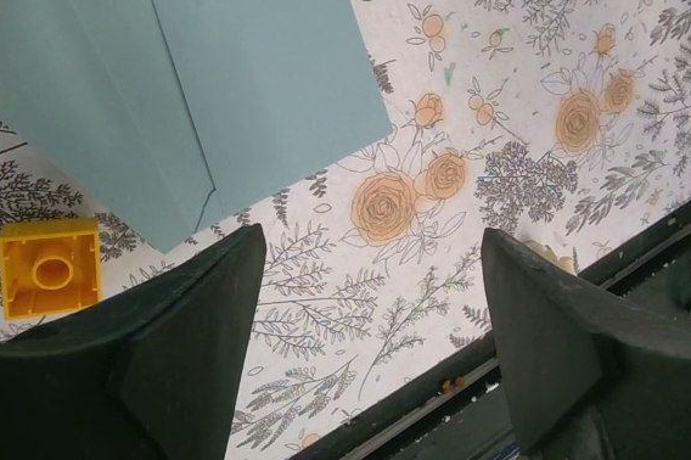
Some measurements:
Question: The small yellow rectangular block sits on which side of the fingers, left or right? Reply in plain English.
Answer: The answer is left.

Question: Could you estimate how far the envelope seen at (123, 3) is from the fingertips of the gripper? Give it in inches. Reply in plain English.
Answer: Distance is 5.6 inches.

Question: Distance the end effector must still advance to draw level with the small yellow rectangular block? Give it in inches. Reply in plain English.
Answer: Around 0.8 inches to go.

